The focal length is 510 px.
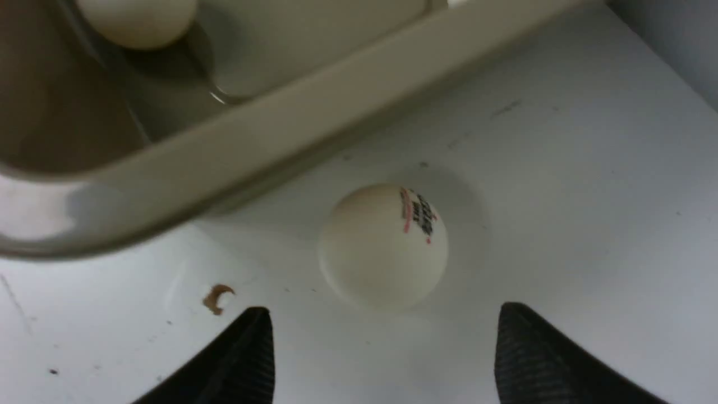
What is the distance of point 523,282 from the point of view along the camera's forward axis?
17.8 cm

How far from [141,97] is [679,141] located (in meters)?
0.208

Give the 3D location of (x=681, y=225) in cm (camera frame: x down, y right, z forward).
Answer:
(0.6, 11.8, 19.3)

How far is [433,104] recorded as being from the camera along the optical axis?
19.9 cm

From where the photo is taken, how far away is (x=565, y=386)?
0.276 feet

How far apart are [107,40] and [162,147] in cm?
13.0

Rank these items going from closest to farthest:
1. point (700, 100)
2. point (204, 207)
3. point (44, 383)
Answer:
point (204, 207)
point (44, 383)
point (700, 100)

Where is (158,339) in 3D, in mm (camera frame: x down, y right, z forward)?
(40, -65, 157)

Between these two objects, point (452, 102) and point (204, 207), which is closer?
point (204, 207)

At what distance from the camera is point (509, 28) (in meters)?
0.100

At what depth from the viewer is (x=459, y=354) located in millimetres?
167

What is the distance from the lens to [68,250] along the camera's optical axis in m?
0.080

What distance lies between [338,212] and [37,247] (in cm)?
8.0

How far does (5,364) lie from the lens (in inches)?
5.91

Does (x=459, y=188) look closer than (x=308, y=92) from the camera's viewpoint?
No

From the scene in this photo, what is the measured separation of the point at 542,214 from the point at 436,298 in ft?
0.171

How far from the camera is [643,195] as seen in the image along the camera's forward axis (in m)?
0.195

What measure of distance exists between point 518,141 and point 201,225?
12.2 centimetres

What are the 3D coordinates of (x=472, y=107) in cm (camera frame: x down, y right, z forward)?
(-4.1, 4.0, 20.1)

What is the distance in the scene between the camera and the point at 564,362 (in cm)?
8.8

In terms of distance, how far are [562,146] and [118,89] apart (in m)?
0.167

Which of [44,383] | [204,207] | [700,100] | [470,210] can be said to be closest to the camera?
[204,207]
